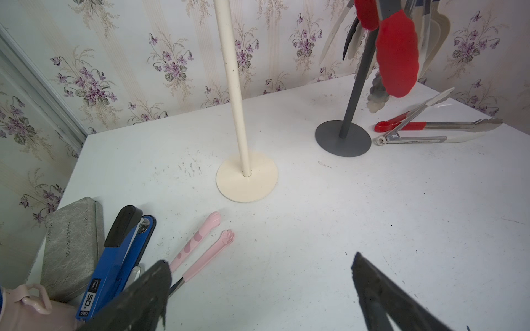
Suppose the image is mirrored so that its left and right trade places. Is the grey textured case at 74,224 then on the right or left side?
right
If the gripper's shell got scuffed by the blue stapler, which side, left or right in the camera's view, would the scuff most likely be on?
left
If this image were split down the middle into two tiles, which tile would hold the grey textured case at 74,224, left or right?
left
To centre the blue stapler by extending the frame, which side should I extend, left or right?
left
